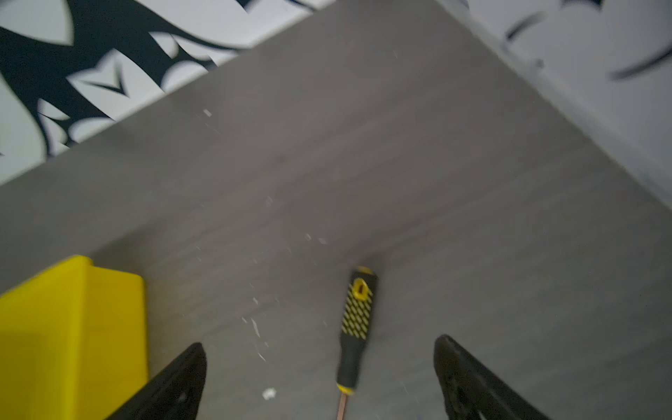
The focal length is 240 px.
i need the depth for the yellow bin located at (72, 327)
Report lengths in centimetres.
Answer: Approx. 20.9 cm.
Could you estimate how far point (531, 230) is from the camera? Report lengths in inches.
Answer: Approx. 8.5 in.
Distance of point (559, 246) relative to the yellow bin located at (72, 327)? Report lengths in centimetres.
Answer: Approx. 43.5 cm.
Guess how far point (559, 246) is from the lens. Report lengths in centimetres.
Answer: Approx. 20.4 cm.
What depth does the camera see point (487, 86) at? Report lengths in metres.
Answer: Approx. 0.289 m.
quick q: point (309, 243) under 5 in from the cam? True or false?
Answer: False.
